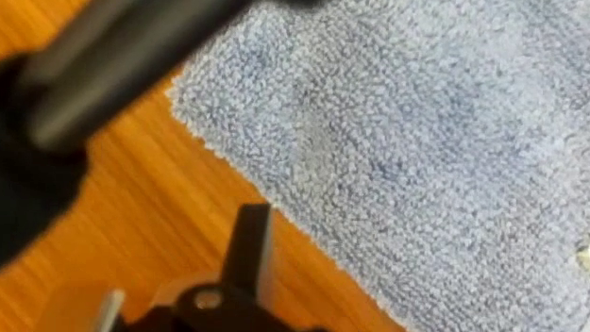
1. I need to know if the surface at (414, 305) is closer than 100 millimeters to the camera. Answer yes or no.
No.
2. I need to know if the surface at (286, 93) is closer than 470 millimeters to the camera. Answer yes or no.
Yes.
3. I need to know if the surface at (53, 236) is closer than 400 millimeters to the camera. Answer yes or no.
Yes.
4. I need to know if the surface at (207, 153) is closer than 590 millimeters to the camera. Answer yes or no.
Yes.
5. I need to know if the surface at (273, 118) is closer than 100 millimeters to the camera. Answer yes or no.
No.
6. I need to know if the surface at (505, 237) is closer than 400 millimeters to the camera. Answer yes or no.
Yes.
